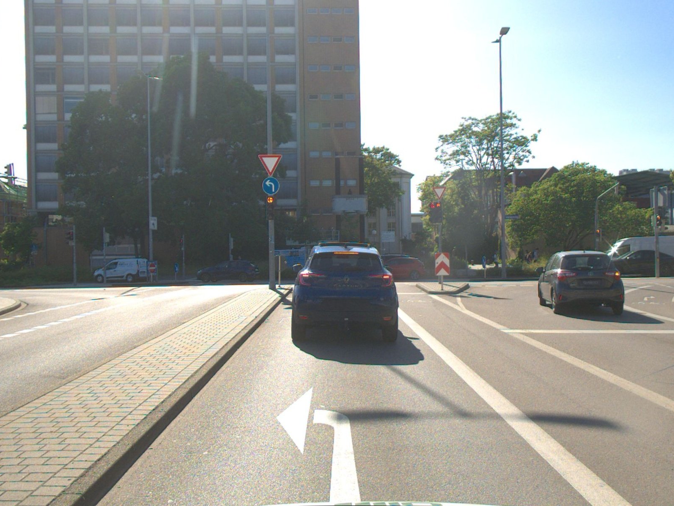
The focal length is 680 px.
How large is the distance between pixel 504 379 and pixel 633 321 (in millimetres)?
8384

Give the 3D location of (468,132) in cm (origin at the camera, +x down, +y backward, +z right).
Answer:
(-1301, -7658, 1484)

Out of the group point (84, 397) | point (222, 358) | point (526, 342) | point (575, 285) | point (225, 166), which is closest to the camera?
point (84, 397)

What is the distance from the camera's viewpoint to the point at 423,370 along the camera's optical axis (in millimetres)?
8675

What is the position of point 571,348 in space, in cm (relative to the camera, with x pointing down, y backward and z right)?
(145, -1072, 373)

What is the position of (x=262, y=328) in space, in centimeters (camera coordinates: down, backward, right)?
(138, -1315, -144)

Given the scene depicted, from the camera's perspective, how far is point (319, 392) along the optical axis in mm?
7320

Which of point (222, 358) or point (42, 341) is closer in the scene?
point (222, 358)

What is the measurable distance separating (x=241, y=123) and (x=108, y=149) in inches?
464

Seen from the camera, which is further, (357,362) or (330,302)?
(330,302)

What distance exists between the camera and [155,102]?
70.9 meters

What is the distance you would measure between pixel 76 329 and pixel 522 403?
10.1 metres

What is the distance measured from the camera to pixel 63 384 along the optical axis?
7.83 m

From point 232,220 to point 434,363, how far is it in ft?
186

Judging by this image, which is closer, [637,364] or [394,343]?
[637,364]

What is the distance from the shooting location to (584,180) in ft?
175

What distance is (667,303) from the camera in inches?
762

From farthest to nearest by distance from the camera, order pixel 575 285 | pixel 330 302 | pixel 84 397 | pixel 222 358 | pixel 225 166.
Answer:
pixel 225 166 > pixel 575 285 > pixel 330 302 > pixel 222 358 > pixel 84 397

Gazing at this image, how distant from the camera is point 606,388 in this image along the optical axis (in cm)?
762

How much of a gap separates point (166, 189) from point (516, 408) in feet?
186

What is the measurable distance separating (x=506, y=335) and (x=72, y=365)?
24.1 ft

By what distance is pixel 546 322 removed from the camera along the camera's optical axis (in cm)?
1459

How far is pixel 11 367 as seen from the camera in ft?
30.5
